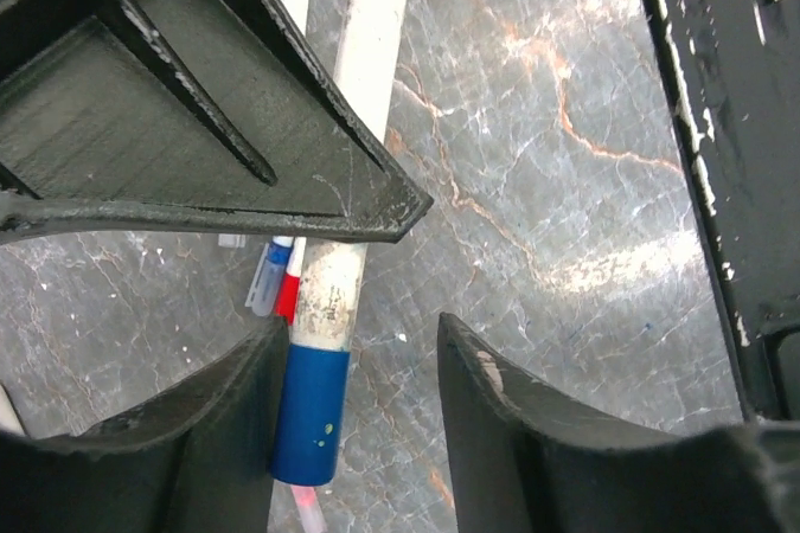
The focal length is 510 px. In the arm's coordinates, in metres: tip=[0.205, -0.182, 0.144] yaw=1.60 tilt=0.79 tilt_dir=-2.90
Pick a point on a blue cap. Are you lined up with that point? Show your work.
Blue cap: at (307, 436)
Where the gripper would land if it went straight down: (362, 324)
Gap right in the picture: about -0.004 m
Gap up in the picture: about -0.016 m
Picture right, in the arm's axes = (cos(yaw), sin(yaw)) = (cos(1.60), sin(1.60)) = (-0.029, 1.000)
Picture up, in the arm's axes = (-sin(yaw), cos(yaw)) = (-1.000, -0.029)
Move = gap right * picture right + gap up * picture up = -0.004 * (-0.029, 1.000) + (-0.016) * (-1.000, -0.029) = (0.016, -0.004) m
New position = tip + move = (0.205, -0.182) + (0.016, -0.004) = (0.221, -0.186) m
Distance to move = sqrt(0.016^2 + (-0.004)^2) = 0.016 m
Lined up (within 0.02 m)? 0.016 < 0.02, so yes
